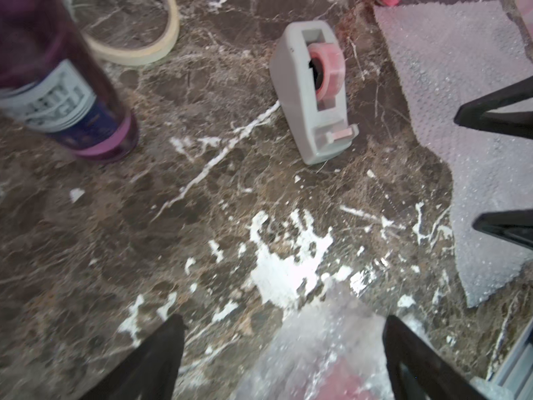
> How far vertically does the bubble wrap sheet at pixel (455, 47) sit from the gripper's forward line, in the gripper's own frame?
128 millimetres up
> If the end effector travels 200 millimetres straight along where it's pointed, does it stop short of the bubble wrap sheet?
yes
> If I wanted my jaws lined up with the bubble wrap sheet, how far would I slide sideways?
263 millimetres right
